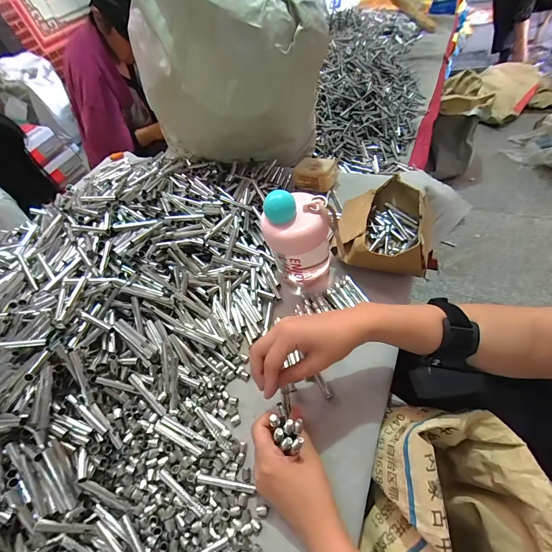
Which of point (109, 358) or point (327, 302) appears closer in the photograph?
point (109, 358)

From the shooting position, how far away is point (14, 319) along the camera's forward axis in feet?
1.217

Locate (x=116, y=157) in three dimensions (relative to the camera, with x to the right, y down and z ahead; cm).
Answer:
(-45.5, -33.7, 84.3)

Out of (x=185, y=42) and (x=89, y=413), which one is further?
(x=185, y=42)

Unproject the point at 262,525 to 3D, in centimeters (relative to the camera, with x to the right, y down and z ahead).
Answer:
(-1.4, 26.3, 30.1)

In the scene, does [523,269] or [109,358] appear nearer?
[109,358]

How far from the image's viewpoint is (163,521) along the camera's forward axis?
0.305 metres

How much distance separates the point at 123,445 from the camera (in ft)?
1.100

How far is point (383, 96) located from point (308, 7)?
0.802 meters

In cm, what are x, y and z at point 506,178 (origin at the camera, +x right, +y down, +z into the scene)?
(120.3, -50.4, 151.0)

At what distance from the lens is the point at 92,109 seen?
1.062m

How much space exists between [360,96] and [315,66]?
62.3cm

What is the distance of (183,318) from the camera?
43.9 centimetres

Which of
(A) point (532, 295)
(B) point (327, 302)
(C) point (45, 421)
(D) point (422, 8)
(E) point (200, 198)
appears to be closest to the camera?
(C) point (45, 421)

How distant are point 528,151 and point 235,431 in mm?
2067

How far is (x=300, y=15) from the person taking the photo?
0.411 m

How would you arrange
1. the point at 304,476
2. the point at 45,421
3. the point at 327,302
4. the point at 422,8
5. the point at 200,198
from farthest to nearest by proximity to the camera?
the point at 422,8, the point at 200,198, the point at 327,302, the point at 45,421, the point at 304,476

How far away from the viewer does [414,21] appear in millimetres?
1799

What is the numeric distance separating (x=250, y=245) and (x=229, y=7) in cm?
34.3

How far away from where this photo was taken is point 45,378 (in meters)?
0.332

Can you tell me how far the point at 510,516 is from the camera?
31.9 centimetres

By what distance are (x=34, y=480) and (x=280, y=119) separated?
0.641 metres

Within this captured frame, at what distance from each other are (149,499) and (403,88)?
1.518 m
